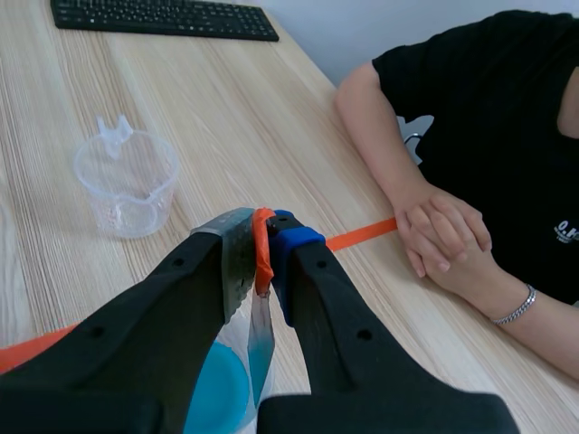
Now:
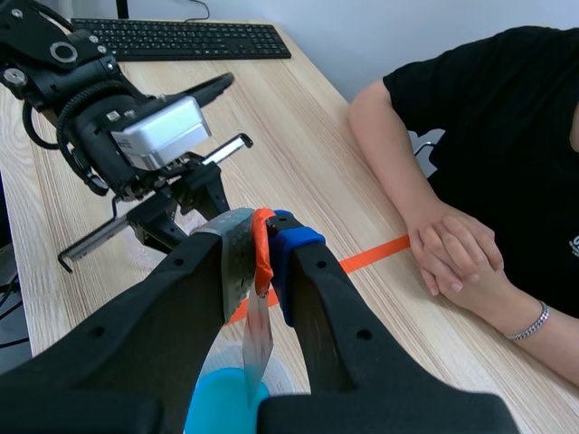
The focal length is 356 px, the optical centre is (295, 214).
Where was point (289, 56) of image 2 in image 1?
[276, 39]
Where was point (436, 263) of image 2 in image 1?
[423, 242]
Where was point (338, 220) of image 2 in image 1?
[323, 199]
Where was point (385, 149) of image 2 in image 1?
[373, 131]
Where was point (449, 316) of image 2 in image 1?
[435, 299]
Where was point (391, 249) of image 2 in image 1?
[377, 230]
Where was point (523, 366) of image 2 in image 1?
[508, 351]
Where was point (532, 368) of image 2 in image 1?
[517, 353]
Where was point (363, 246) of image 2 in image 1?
[348, 226]
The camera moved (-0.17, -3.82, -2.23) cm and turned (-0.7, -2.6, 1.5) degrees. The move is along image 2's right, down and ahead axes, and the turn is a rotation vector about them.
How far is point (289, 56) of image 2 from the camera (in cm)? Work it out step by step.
Same point in image 1: (276, 39)
Lens distortion: small
Corrected for the turn = (276, 39) rotated by (0.7, 2.6, -1.5) degrees = (287, 34)
Disparity in y = 34 - 56 = -22 px
Pixels from centre = 34 - 214 = -180 px
Depth = (focal length * move down - pixels from centre * move ahead) / disparity = (356 * (-3.82) - (-180) * (-2.23)) / (-22) = (-1359.92 - 401.4) / (-22) = -1761.32 / (-22) = 80.1 cm
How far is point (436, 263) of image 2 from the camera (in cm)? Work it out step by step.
Same point in image 1: (423, 242)
Lens distortion: small
Corrected for the turn = (423, 242) rotated by (0.7, 2.6, -1.5) degrees = (442, 234)
Disparity in y = 234 - 263 = -29 px
Pixels from centre = 234 - 214 = 20 px
Depth = (focal length * move down - pixels from centre * move ahead) / disparity = (356 * (-3.82) - 20 * (-2.23)) / (-29) = (-1359.92 - (-44.6)) / (-29) = -1315.32 / (-29) = 45.4 cm
